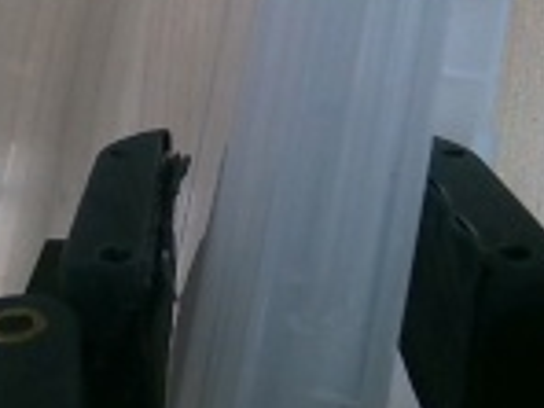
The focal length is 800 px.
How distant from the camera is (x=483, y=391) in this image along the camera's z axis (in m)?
0.079

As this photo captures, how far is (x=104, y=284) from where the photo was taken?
72 millimetres

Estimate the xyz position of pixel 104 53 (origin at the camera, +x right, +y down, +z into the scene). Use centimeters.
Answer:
(-3.4, -3.1, 16.0)

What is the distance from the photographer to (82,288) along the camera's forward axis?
2.84 inches

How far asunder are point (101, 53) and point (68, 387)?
110 mm

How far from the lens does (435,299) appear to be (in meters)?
0.085

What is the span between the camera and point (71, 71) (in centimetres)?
15.9

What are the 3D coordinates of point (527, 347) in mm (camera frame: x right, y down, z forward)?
(23, 13, 77)

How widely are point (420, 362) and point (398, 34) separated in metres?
0.040

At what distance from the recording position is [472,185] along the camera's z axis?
0.289 feet

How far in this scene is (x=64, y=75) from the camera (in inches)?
6.23

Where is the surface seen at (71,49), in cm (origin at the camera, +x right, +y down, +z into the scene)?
(-4.1, -3.2, 15.9)

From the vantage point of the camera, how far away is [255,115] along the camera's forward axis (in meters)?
0.062

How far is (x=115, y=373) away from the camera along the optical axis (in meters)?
0.073
